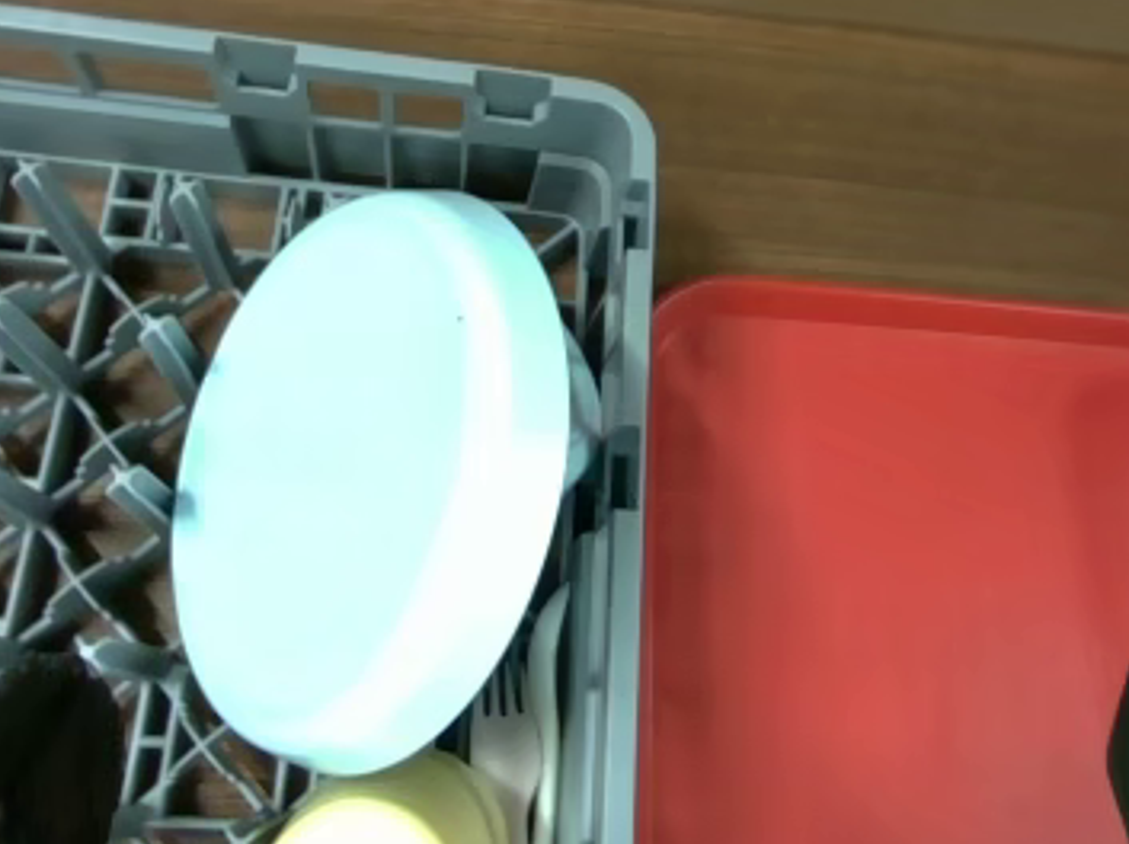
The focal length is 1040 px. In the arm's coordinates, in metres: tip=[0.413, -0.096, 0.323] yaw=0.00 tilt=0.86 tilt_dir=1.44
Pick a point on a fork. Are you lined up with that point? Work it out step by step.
Fork: pixel (503, 724)
Going straight down, the gripper lands at: (476, 748)
Error right in the image ≈ 0.009 m
Error up in the image ≈ 0.009 m
Image right, in the arm's axes = (cos(yaw), sin(yaw)) = (cos(0.00), sin(0.00)) = (1.000, 0.000)
Image up, in the arm's axes = (-sin(yaw), cos(yaw)) = (0.000, 1.000)
Move = error right * image right + error up * image up = 0.009 * (1.000, 0.000) + 0.009 * (0.000, 1.000) = (0.009, 0.009) m
New position = tip + move = (0.413, -0.096) + (0.009, 0.009) = (0.422, -0.087) m
Length of the move = sqrt(0.009^2 + 0.009^2) = 0.013 m
Lined up (within 0.02 m)? 0.013 < 0.02, so yes
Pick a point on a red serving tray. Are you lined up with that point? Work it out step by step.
Red serving tray: pixel (957, 519)
Going straight down, the gripper lands at: (476, 748)
Error right in the image ≈ 0.208 m
Error up in the image ≈ 0.099 m
Image right, in the arm's axes = (cos(yaw), sin(yaw)) = (cos(0.00), sin(0.00)) = (1.000, 0.000)
Image up, in the arm's axes = (-sin(yaw), cos(yaw)) = (0.000, 1.000)
Move = error right * image right + error up * image up = 0.208 * (1.000, 0.000) + 0.099 * (0.000, 1.000) = (0.208, 0.099) m
New position = tip + move = (0.413, -0.096) + (0.208, 0.099) = (0.621, 0.003) m
Length of the move = sqrt(0.208^2 + 0.099^2) = 0.230 m
Lined up (within 0.02 m)? 0.230 >= 0.02, so no
